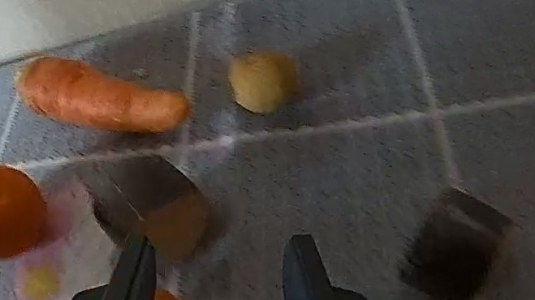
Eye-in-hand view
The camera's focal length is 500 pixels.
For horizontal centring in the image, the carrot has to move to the right.
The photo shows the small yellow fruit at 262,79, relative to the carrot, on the right.
